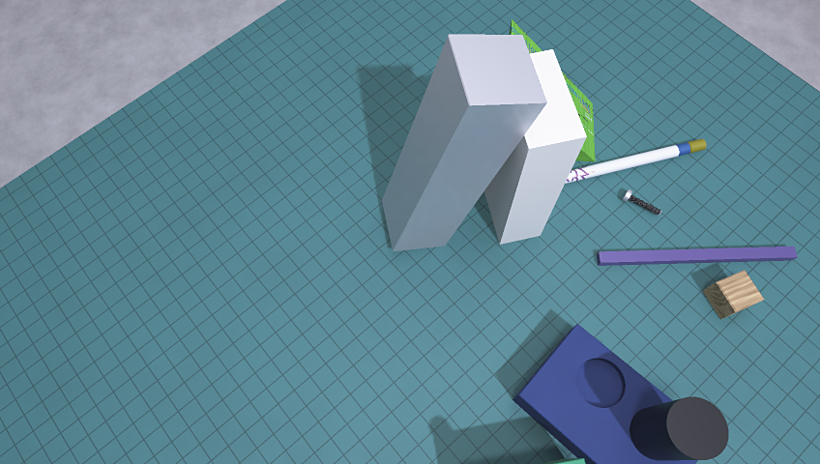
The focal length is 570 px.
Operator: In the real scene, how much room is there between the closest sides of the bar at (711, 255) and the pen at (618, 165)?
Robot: 59 millimetres
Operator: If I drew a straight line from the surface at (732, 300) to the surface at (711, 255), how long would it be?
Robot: 40 millimetres
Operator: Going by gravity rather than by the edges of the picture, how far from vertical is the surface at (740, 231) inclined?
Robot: 90°
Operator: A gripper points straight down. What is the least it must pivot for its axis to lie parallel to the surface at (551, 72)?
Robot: 90°
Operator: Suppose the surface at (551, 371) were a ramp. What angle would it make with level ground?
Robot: 0°
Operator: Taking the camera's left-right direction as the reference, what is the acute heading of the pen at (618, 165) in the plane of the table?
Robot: 14°
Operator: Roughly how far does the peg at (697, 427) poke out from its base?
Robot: 58 millimetres
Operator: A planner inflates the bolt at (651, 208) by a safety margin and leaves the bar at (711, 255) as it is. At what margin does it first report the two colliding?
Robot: 28 millimetres
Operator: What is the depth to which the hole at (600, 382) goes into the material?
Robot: 7 millimetres
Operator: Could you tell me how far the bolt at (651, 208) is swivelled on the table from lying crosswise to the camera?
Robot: 34°
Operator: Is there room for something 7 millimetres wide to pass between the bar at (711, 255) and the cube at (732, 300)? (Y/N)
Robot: Y
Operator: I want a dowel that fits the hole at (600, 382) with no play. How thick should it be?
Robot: 30 millimetres
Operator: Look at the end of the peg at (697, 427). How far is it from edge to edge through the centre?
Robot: 30 millimetres
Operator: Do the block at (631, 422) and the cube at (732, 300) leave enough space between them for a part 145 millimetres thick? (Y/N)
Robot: N
